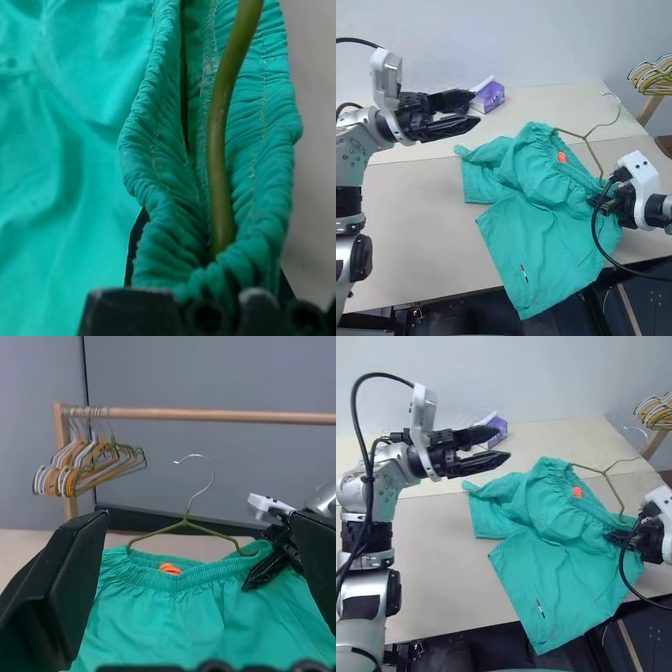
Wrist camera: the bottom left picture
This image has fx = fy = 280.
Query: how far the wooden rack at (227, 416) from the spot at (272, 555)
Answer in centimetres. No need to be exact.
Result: My estimate is 36 centimetres.
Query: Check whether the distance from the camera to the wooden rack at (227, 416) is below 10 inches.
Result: No.
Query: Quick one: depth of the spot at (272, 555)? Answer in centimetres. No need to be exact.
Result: It's roughly 37 centimetres from the lens.
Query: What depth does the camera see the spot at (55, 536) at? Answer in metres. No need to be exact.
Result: Around 0.08 metres.
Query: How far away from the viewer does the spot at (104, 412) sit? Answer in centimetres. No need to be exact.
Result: 66 centimetres.
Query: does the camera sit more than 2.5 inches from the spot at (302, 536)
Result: Yes.
